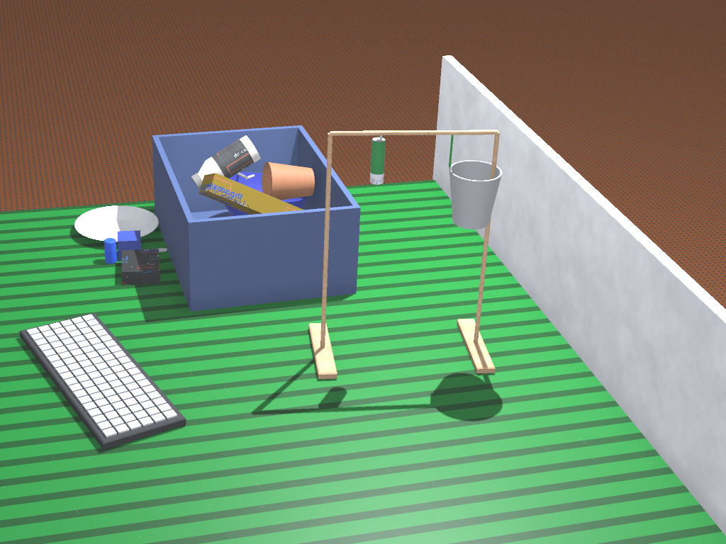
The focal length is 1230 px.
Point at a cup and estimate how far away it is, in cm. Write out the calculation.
Location: (287, 180)
Edge pixels: (285, 199), (290, 165)
Apparent size = sqrt((290 - 285)^2 + (199 - 165)^2) = 34 px
Actual size ≈ 6.4 cm
Depth = focal length * actual size / apparent size = 1230 * 6.4 / 34 = 231.5 cm
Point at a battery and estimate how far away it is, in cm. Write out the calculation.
Location: (377, 161)
Edge pixels: (376, 184), (379, 137)
Apparent size = sqrt((379 - 376)^2 + (184 - 137)^2) = 47 px
Actual size ≈ 7.4 cm
Depth = focal length * actual size / apparent size = 1230 * 7.4 / 47 = 193.7 cm
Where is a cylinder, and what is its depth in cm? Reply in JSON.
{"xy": [110, 251], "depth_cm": 225.4}
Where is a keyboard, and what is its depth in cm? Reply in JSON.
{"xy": [101, 380], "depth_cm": 189.1}
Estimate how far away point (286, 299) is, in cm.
217.3
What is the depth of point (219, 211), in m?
2.482
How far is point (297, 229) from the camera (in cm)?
211.4
